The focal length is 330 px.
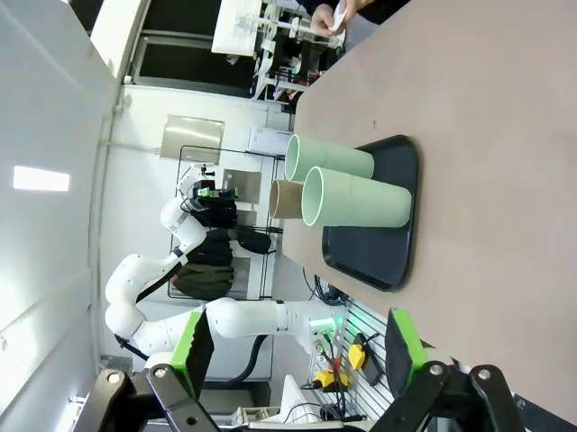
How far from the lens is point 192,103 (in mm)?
4043

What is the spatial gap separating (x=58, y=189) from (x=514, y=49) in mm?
3289

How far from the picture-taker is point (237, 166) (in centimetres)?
425.6

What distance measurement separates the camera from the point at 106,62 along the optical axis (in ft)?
10.85

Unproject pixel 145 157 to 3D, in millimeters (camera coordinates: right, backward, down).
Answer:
(-1875, -3919, -920)

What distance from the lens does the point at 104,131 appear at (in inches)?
140.84

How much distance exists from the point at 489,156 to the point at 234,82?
4.54m

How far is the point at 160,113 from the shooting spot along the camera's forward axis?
12.915 feet

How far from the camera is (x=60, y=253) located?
2.64 m

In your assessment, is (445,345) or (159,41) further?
(159,41)

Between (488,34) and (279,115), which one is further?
(279,115)

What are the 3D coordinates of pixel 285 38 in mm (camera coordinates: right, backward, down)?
(-43, -2880, -1883)

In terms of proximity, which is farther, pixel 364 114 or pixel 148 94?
pixel 148 94

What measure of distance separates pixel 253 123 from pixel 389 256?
4073 millimetres

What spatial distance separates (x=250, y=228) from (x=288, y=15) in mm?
2534

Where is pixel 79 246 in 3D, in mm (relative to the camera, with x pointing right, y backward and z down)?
(-2350, -3147, 208)

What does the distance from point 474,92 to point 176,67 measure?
461.7cm

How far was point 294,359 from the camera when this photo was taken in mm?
3590

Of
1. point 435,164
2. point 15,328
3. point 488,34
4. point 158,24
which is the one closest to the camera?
point 488,34

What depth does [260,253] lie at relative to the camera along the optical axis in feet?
13.35

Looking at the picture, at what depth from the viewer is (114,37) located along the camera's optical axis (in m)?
3.27

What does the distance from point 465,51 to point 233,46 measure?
2.99 m

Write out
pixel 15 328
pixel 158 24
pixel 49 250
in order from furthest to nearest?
pixel 158 24, pixel 49 250, pixel 15 328
